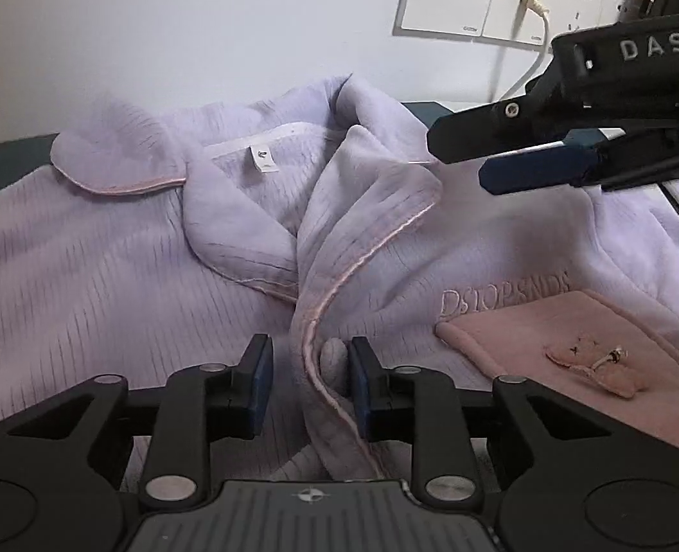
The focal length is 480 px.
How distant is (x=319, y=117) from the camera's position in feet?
1.005

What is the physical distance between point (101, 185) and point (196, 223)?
0.196 ft

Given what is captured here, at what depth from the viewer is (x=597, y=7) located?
41.4 cm

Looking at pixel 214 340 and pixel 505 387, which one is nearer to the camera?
pixel 505 387

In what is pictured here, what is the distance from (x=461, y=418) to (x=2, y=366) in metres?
0.163

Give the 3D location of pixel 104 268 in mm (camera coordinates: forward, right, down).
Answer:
(188, -100, -2)

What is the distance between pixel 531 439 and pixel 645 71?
0.345 feet

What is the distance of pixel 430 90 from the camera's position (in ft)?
1.327

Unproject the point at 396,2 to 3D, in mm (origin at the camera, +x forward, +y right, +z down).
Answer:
(329, 47, -210)

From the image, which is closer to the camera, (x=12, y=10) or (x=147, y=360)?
(x=147, y=360)

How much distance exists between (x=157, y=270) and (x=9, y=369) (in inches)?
3.05

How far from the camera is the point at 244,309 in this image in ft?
0.642

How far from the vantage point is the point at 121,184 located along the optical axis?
0.221 metres

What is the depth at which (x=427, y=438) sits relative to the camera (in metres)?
0.081

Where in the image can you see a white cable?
(534, 6)

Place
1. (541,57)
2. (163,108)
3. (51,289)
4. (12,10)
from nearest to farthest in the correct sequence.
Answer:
(51,289), (12,10), (163,108), (541,57)

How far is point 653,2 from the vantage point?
15.06 inches

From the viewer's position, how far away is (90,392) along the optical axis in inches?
3.51
